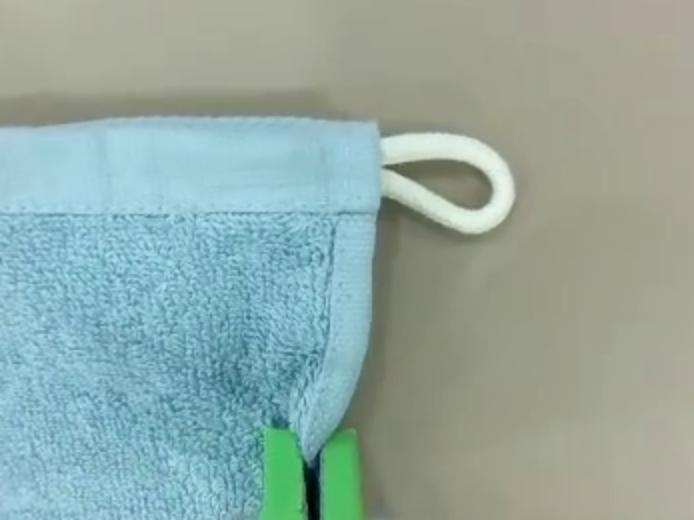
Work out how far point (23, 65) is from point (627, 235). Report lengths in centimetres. about 14.0 centimetres
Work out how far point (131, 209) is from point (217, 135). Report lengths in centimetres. about 2.2 centimetres
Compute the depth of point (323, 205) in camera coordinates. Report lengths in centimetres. about 13.3 centimetres
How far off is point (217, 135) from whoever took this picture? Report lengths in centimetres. about 13.1 centimetres
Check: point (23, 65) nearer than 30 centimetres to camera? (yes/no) yes
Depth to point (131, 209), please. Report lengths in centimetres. about 13.3 centimetres
